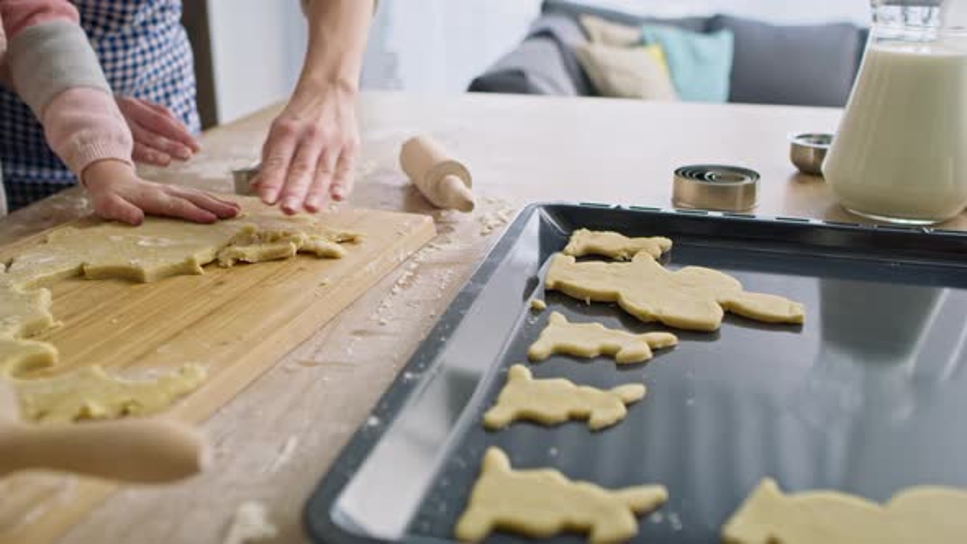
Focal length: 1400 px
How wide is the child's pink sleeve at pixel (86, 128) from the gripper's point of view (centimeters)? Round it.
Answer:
9 centimetres
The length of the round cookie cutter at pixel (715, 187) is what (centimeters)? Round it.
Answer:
8 centimetres
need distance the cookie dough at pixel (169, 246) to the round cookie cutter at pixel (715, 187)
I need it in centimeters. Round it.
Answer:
51 centimetres
